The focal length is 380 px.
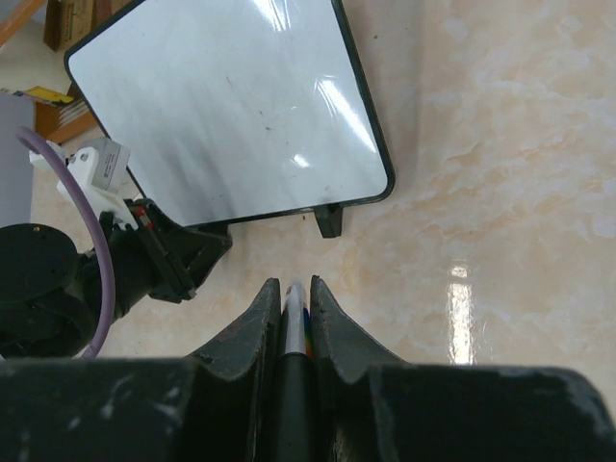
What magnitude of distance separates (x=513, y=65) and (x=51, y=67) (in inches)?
24.80

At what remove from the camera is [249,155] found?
0.327m

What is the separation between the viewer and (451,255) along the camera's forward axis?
295 millimetres

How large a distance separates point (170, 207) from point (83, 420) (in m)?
0.385

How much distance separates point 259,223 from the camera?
407mm

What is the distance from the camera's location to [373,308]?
12.87 inches

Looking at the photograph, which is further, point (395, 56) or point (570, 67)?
point (395, 56)

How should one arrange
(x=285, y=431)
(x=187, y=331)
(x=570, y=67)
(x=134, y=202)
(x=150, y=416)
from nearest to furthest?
(x=150, y=416)
(x=285, y=431)
(x=570, y=67)
(x=134, y=202)
(x=187, y=331)

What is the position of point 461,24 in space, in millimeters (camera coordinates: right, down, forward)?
(125, -170, 303)

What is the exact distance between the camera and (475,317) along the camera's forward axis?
0.282 metres

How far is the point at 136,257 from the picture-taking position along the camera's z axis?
321 millimetres

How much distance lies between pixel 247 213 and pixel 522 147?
0.236 m

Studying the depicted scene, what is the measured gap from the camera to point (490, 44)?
0.290 meters

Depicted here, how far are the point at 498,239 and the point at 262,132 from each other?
20.2cm

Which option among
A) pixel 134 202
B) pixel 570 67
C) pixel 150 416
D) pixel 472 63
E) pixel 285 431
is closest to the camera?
pixel 150 416

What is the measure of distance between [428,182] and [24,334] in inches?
12.20

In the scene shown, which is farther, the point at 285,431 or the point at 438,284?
the point at 438,284

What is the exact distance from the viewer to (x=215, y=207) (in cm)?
37.3

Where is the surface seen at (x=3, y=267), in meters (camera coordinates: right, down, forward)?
(-0.175, 0.019, 0.214)

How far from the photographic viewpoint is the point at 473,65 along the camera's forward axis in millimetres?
296

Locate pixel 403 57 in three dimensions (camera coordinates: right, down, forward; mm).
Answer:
(84, -155, 329)

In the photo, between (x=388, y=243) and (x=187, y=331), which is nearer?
(x=388, y=243)

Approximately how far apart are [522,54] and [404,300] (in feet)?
0.681
